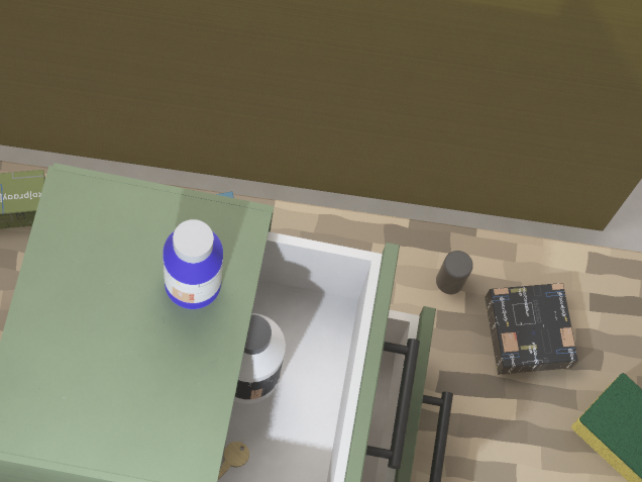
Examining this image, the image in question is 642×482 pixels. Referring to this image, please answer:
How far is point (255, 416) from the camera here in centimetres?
119.6

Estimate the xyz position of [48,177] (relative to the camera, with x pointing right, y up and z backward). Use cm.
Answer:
(-22.5, 5.3, -112.4)

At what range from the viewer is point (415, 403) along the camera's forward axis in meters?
1.225

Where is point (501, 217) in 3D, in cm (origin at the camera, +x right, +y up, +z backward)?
(28.9, 3.7, -217.4)

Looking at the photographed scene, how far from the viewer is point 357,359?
1.122 metres

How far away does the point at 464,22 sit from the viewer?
5.454 ft

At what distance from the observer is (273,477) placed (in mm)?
1177

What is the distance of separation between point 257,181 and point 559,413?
0.901 m

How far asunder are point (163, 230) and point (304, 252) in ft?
0.415

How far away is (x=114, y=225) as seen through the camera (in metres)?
1.114

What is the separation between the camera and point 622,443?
132.4cm

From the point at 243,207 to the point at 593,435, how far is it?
1.466ft

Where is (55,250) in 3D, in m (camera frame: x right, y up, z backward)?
(-0.216, -0.007, -1.101)

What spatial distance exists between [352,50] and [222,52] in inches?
6.95

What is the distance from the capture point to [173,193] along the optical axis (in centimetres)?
112.9

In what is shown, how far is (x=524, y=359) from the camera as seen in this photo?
1358 millimetres

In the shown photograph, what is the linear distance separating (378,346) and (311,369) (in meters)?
0.129
